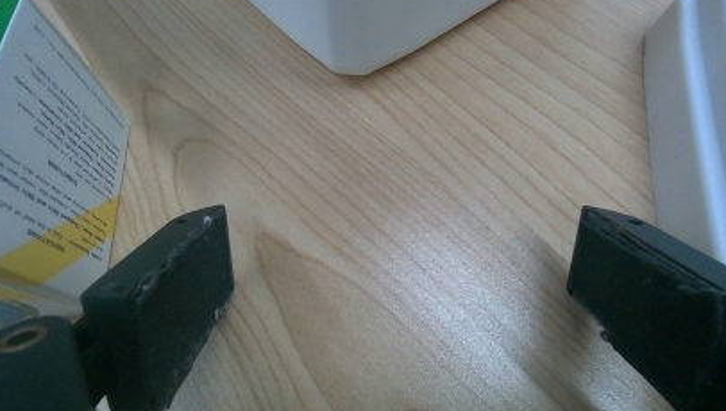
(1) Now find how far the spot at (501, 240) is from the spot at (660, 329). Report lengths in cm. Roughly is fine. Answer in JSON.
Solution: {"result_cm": 5}
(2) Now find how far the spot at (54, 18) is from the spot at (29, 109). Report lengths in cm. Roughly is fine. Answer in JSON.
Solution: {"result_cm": 10}
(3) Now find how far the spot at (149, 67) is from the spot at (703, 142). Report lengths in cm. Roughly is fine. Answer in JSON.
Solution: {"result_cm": 17}
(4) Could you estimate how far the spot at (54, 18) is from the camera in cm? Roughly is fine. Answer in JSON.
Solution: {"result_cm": 15}
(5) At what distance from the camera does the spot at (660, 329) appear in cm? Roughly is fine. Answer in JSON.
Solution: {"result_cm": 6}
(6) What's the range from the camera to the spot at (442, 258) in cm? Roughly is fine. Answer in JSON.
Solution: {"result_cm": 11}
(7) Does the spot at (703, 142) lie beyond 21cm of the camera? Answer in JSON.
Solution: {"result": false}
